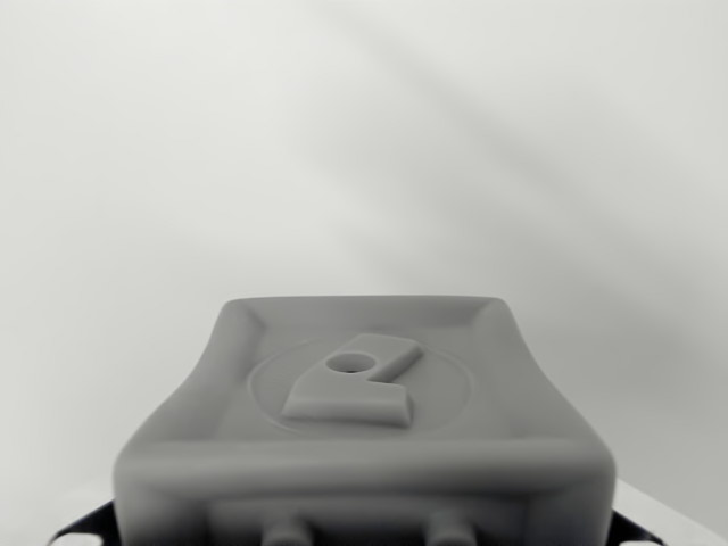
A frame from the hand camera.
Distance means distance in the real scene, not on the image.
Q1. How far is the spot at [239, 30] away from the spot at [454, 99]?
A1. 8.2 cm.

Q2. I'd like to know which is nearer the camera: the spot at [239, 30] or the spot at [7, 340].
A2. The spot at [239, 30].

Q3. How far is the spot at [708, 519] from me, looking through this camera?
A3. 26.5 cm.

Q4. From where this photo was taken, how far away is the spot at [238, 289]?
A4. 23.6 cm.

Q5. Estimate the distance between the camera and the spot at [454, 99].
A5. 21.5 cm.

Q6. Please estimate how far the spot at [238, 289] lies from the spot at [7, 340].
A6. 10.0 cm.

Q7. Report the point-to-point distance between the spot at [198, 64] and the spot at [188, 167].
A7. 3.8 cm.

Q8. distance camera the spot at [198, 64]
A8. 21.1 cm.

